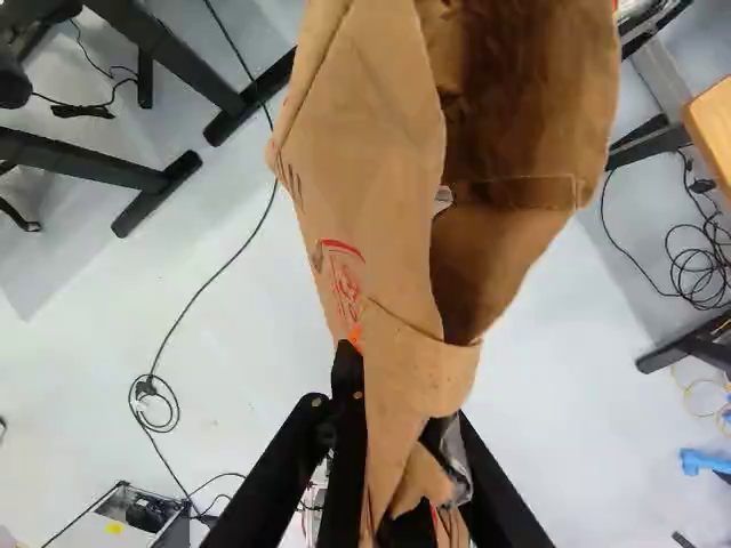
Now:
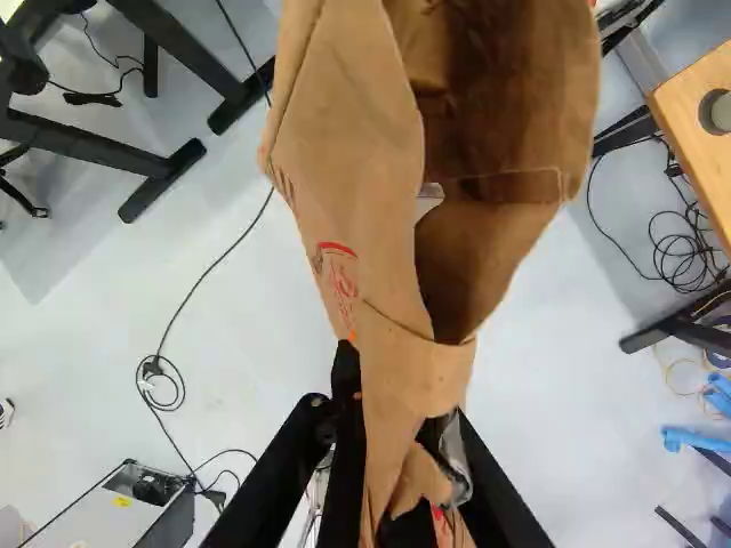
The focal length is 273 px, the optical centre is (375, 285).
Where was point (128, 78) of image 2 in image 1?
[121, 89]
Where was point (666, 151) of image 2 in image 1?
[682, 165]
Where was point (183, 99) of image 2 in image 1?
[178, 110]
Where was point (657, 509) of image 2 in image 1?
[674, 535]
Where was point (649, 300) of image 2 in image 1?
[666, 318]
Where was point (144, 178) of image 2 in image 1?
[137, 192]
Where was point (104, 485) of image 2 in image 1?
[96, 510]
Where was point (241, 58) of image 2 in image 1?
[238, 69]
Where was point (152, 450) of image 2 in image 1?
[146, 472]
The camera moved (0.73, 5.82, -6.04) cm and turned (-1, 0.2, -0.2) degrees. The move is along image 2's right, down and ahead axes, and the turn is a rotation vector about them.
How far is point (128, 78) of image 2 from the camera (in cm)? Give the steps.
Same point in image 1: (121, 89)
Lens distortion: too large to triangulate
Estimated depth ≈ 132.2 cm
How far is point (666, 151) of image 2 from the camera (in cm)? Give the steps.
Same point in image 1: (682, 165)
Lens distortion: too large to triangulate
Estimated depth ≈ 113.1 cm
